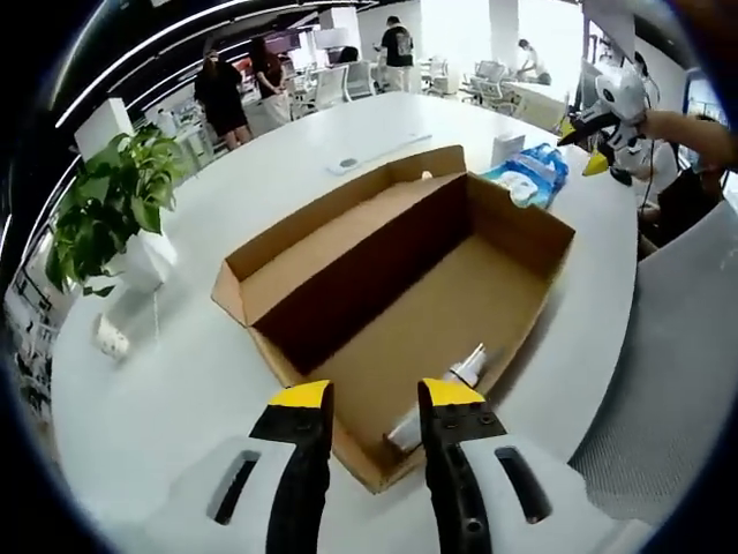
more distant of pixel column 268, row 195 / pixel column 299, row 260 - pixel column 268, row 195
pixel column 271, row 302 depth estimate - 18.4 centimetres
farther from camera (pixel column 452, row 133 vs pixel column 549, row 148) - pixel column 452, row 133
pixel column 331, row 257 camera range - 20.8 centimetres
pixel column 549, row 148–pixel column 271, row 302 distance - 59.0 centimetres
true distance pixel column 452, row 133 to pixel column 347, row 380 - 64.3 centimetres
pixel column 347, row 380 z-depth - 22.4 centimetres
